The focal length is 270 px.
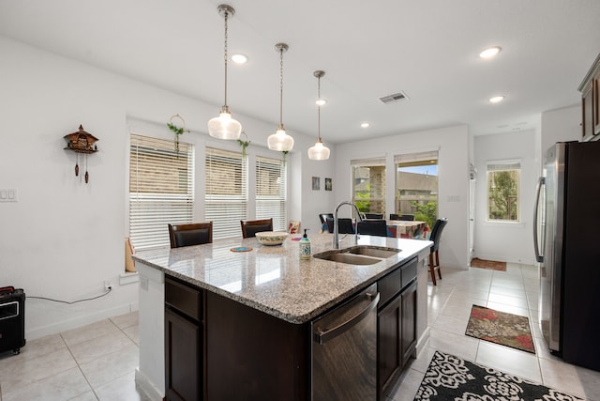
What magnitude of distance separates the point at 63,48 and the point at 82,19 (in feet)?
2.23

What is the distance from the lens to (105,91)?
297 cm

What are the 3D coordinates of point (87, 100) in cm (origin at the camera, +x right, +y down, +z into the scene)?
(-226, -107, 285)

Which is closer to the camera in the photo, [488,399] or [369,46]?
[488,399]

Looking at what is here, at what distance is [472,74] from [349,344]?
10.7 ft

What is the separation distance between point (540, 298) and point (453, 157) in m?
3.07

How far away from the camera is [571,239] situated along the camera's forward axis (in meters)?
2.11

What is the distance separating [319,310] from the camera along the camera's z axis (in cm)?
99

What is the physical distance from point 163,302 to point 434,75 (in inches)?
135

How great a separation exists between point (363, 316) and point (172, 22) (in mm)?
2533

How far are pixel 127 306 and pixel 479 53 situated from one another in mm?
4624

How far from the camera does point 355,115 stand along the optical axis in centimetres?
454

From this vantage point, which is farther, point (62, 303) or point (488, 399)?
point (62, 303)

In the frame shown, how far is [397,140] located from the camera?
5859 mm

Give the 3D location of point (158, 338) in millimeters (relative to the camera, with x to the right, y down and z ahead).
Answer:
(-853, 833, 1620)

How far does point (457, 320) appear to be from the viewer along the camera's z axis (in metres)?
2.90

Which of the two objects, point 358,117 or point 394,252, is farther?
point 358,117

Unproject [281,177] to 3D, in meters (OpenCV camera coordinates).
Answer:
(-0.38, -0.47, 5.57)

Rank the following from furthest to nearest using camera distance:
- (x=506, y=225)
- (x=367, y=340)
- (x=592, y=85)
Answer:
(x=506, y=225) > (x=592, y=85) > (x=367, y=340)

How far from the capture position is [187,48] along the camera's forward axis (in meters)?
2.52

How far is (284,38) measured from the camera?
2.35 meters

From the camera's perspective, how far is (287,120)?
16.1ft

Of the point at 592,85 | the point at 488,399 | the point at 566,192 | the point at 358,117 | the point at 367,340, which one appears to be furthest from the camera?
the point at 358,117
